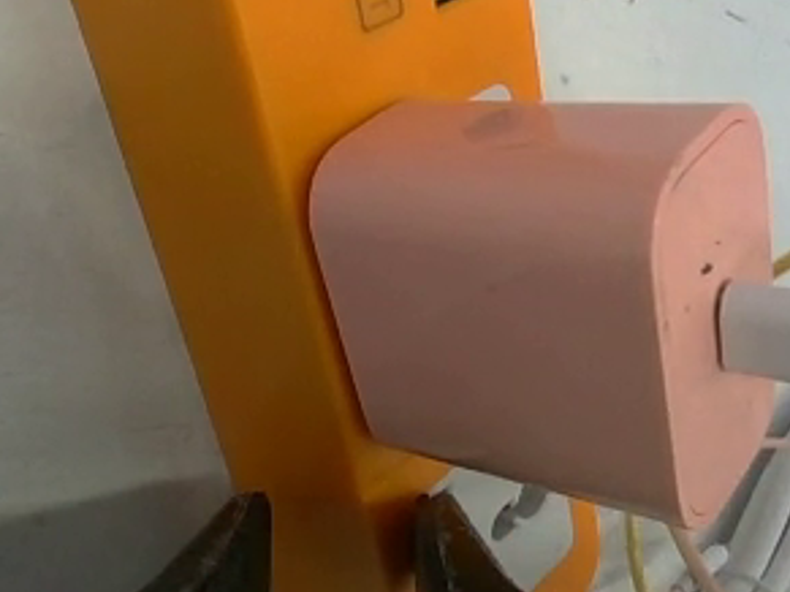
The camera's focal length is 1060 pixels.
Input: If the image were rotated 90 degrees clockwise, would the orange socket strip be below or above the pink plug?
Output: above
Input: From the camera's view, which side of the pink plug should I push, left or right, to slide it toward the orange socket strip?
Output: right
